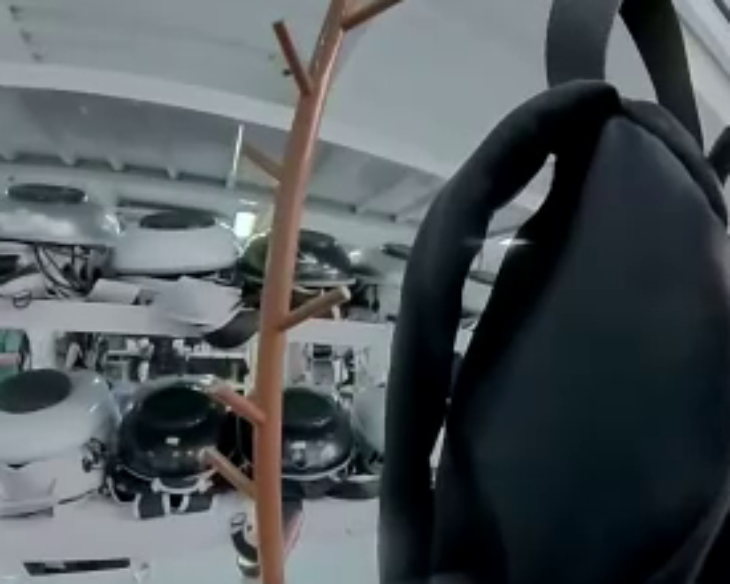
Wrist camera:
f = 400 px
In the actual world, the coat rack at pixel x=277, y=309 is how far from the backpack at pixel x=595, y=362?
47.5cm
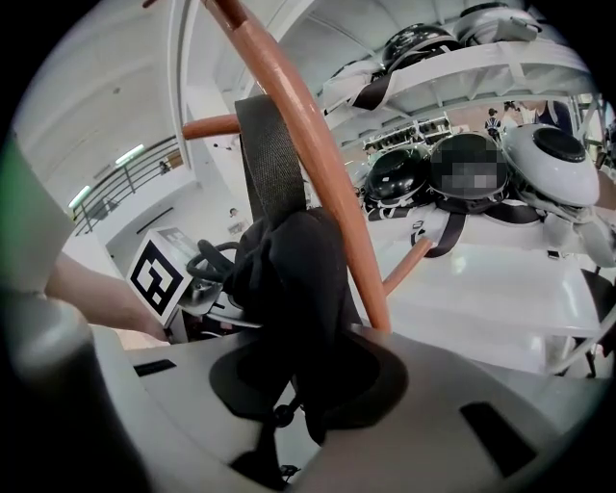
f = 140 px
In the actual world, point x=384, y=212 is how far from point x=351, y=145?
77.5cm
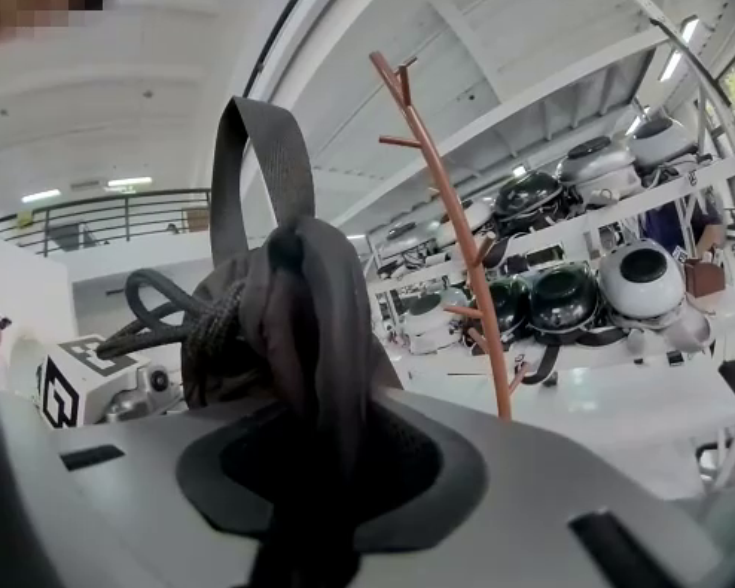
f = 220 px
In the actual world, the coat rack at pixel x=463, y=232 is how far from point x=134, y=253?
414.3cm
